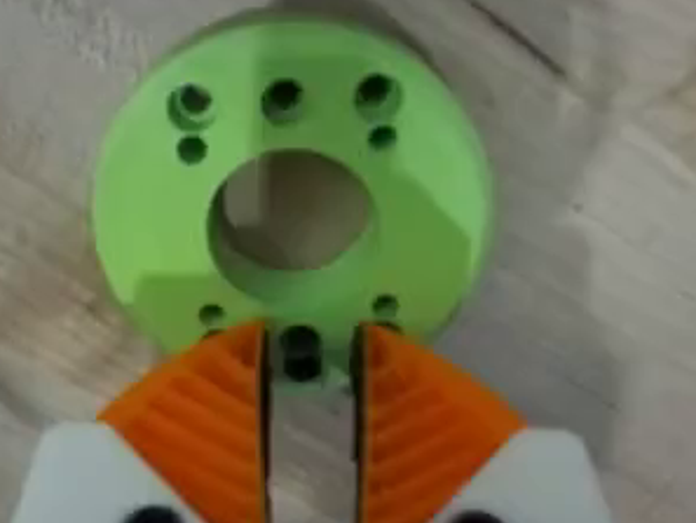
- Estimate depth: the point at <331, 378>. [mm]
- 210 millimetres or so.
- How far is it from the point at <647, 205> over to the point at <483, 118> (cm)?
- Close to 4.7 centimetres.
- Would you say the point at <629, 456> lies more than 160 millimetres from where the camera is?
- yes
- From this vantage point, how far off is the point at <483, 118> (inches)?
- 8.0 inches from the camera.
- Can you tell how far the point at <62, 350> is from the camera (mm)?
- Looks like 222 millimetres.
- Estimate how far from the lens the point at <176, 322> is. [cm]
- The camera is 19.8 centimetres from the point at <176, 322>.
